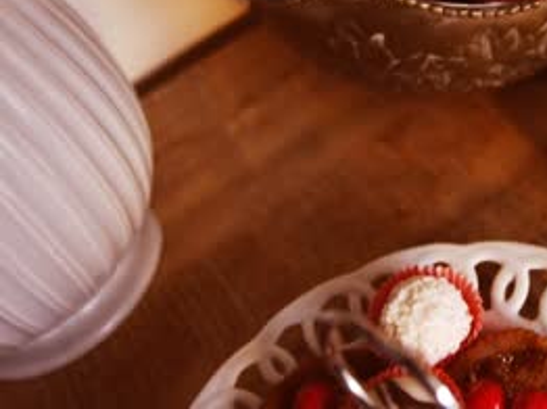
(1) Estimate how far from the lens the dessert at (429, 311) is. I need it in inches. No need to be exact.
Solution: 17
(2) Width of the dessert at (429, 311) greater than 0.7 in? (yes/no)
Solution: yes
